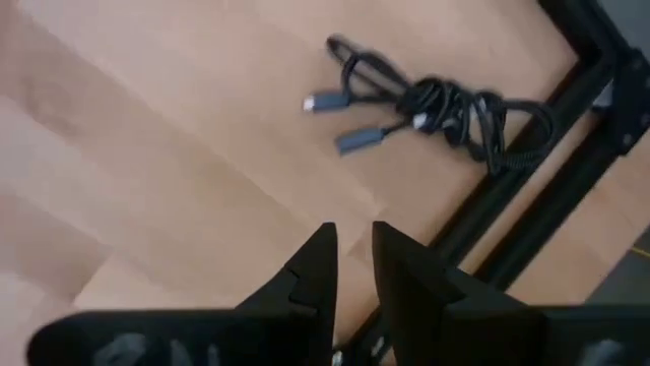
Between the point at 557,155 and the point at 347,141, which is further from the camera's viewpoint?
the point at 557,155

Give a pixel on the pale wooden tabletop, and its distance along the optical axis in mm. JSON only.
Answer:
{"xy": [152, 132], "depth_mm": 214}

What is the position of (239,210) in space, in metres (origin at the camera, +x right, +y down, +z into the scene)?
(-0.060, 0.020, 0.236)

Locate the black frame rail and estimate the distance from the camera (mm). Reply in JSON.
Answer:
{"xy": [531, 230], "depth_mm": 275}

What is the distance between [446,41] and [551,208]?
165 mm

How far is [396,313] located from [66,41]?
0.770 ft

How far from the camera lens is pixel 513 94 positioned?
26.5 centimetres

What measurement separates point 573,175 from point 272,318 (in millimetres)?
321

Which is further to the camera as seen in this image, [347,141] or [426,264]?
[347,141]

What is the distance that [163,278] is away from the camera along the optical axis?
23.4cm

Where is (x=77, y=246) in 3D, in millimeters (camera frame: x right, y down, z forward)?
(-164, 42, 217)

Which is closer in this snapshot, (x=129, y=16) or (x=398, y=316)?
(x=398, y=316)

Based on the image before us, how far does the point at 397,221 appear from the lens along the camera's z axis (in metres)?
0.266

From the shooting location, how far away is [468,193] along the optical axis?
276mm

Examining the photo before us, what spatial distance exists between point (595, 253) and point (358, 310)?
0.793 feet

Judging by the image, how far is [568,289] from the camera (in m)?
0.319

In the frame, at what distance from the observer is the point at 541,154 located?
9.71 inches

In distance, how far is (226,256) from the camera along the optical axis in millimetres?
241

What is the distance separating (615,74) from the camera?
0.261 m
